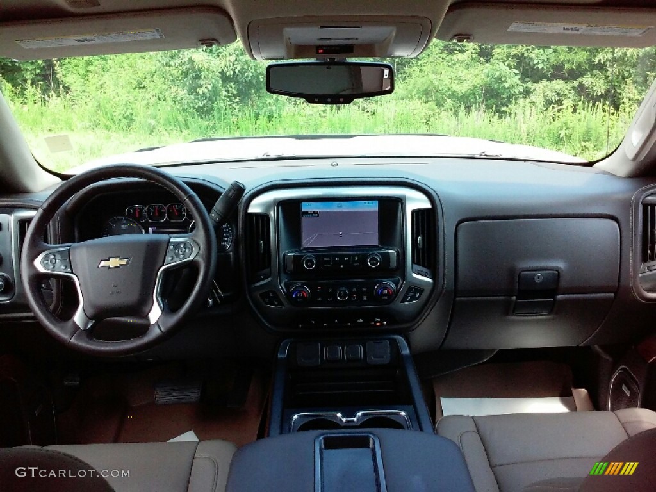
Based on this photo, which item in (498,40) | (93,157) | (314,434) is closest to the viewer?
(314,434)

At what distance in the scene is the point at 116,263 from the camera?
2.00 m

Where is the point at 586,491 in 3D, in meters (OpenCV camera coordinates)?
(0.51, 0.48, 1.11)

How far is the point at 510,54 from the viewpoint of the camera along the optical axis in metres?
2.47

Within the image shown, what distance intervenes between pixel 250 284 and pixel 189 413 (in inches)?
39.5

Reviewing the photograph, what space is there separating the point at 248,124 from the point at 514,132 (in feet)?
4.15

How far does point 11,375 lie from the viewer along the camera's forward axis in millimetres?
2705

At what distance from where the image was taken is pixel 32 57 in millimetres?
2363

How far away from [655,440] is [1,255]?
251 centimetres

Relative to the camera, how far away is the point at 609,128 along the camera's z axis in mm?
2748

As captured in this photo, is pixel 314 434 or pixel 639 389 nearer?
pixel 314 434

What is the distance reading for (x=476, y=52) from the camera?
7.88 ft

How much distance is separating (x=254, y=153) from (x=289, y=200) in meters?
0.51

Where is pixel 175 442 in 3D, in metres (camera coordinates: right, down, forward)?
(-0.53, 0.68, 1.95)

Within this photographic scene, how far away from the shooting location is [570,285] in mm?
2611

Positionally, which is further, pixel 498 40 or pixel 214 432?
pixel 214 432

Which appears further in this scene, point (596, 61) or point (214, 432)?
point (214, 432)

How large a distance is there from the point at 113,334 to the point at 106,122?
3.28ft

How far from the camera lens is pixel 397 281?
252 centimetres

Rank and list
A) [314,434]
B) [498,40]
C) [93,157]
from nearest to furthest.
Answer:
[314,434]
[498,40]
[93,157]

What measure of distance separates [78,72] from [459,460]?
7.53 feet

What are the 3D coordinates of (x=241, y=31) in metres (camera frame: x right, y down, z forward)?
(-0.31, -0.77, 2.02)

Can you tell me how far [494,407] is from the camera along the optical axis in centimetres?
307
